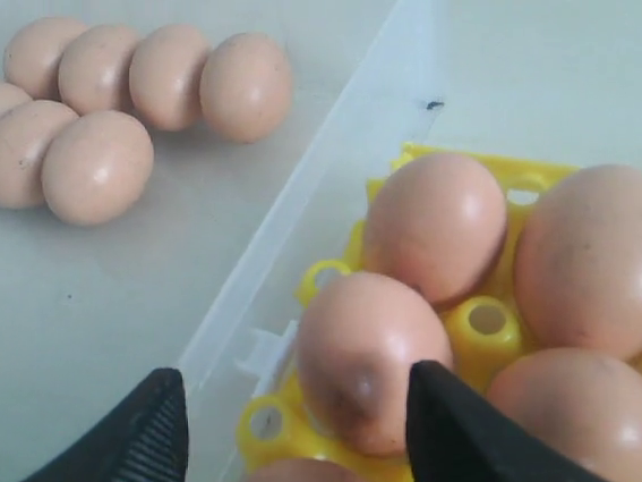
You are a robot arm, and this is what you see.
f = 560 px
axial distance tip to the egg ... 1.7 cm
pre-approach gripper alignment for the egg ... right 1.8 cm, up 0.2 cm
